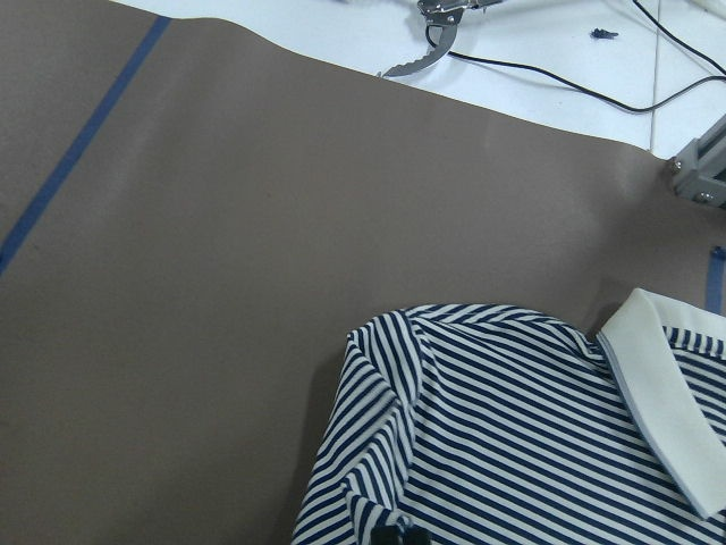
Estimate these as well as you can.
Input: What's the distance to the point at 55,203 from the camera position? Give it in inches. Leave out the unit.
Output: 12.0
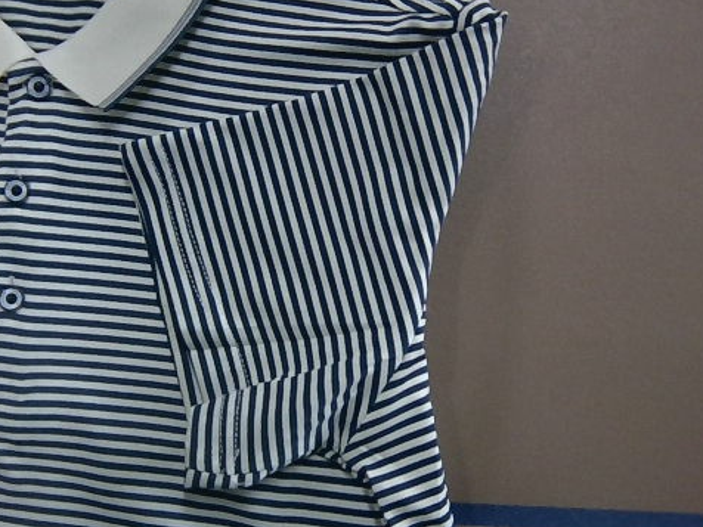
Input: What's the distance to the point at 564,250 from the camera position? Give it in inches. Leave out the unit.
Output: 11.9
